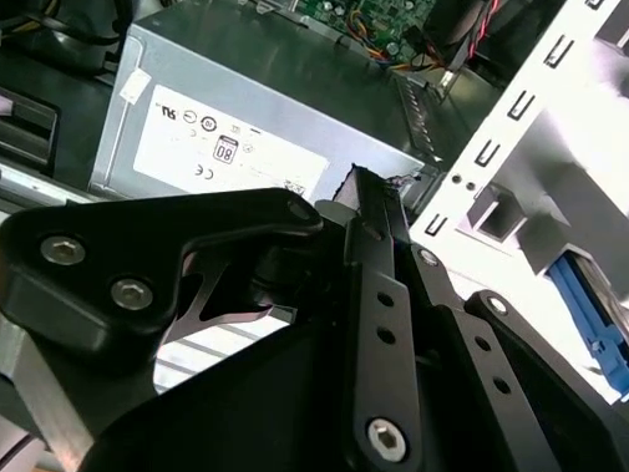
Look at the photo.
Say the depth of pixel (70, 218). 82 mm
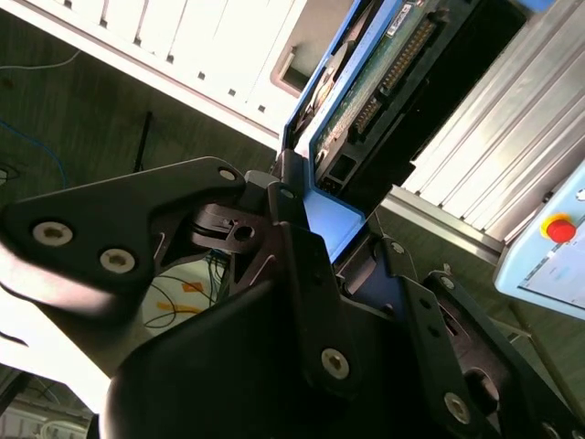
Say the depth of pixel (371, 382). 75 mm
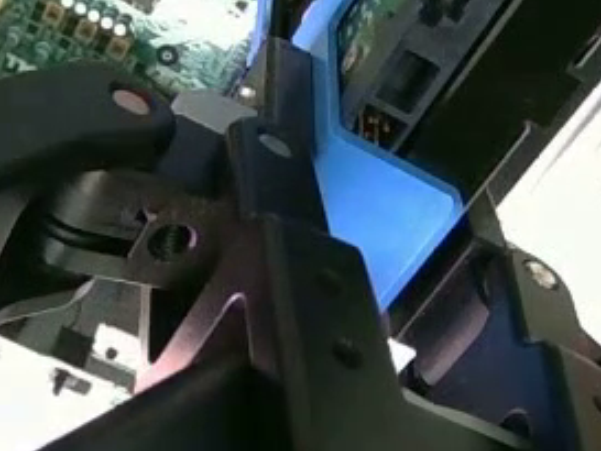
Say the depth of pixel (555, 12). 122 mm
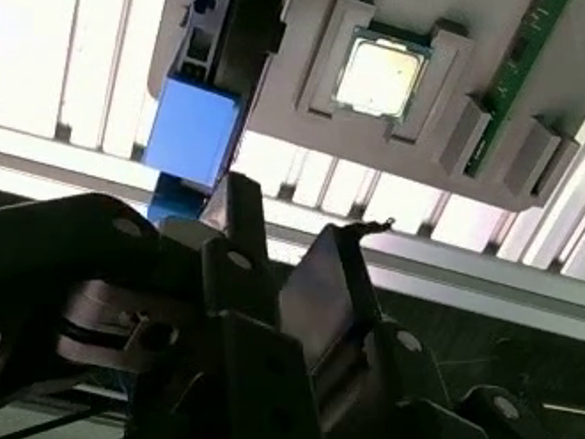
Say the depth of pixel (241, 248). 121 mm
